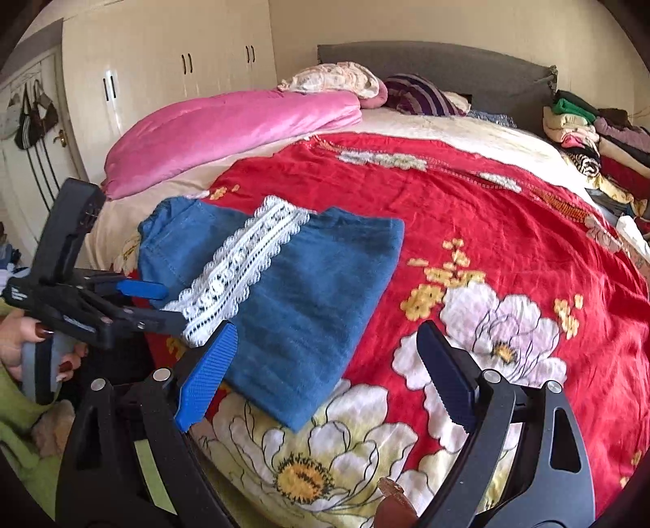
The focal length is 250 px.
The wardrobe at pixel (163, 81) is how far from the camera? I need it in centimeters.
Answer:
146.5
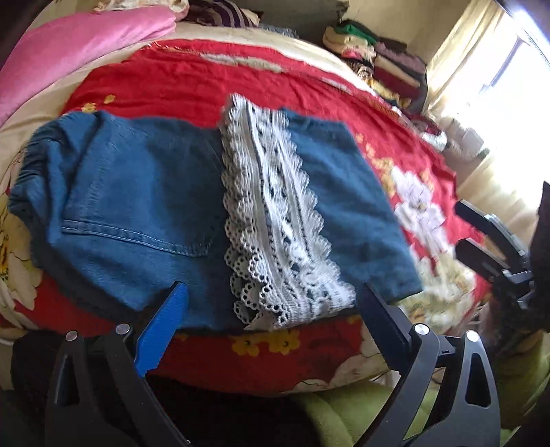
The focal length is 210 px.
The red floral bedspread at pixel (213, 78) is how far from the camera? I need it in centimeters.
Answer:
25.3
